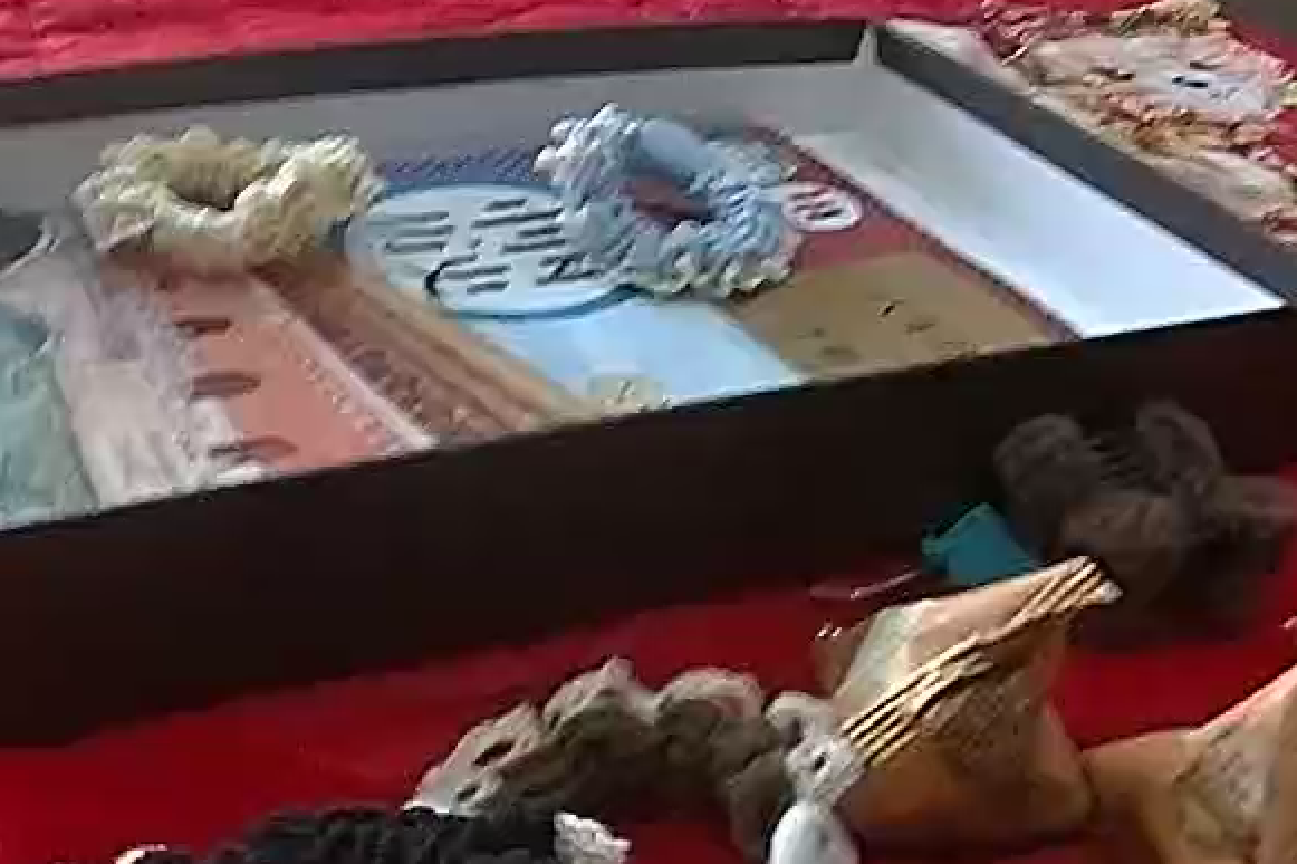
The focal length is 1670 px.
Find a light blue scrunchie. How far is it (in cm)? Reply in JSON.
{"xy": [733, 242], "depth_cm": 39.5}
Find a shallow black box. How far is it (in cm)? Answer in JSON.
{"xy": [150, 606], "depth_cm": 25.2}
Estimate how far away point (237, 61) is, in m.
0.431
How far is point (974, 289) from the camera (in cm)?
41.0
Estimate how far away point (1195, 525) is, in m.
0.290
